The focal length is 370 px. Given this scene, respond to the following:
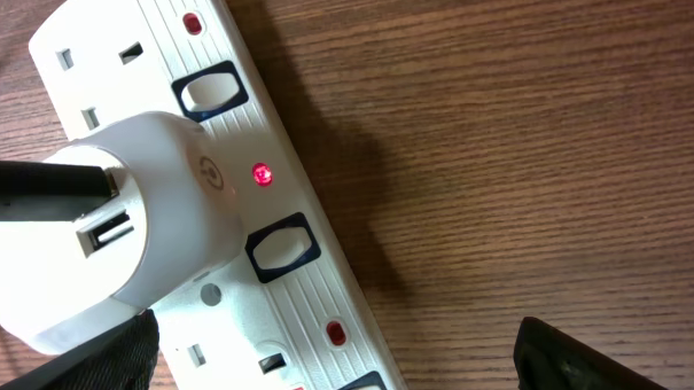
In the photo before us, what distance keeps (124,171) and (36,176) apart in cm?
1.6

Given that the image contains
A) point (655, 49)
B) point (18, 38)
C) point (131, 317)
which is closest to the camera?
point (131, 317)

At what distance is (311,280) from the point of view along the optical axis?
0.374ft

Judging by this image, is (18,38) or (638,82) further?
(18,38)

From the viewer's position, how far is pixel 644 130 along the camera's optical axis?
0.115m

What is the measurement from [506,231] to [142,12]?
0.449 ft

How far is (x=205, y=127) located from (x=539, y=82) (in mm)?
106

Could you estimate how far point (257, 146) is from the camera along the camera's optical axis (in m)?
0.116

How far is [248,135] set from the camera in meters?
0.116

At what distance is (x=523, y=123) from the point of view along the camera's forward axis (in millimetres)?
120

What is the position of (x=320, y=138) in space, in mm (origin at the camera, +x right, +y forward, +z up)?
(-9, 132, 20)

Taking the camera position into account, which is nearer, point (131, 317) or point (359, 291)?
point (131, 317)

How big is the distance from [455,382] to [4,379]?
7.71 inches

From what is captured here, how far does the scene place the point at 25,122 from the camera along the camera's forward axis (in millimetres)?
154

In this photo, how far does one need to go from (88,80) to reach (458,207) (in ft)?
0.426

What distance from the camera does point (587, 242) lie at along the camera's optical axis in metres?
0.119

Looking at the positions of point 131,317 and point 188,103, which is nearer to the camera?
point 131,317

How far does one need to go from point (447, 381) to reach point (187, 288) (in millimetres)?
93

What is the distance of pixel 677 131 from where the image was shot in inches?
4.48

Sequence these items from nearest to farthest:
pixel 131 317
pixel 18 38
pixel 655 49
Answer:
1. pixel 131 317
2. pixel 655 49
3. pixel 18 38

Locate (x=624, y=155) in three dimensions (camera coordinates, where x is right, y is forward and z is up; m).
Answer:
(0.085, 0.116, 0.012)

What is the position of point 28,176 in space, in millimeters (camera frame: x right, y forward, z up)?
(-58, 66, 3)

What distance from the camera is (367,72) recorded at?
128mm
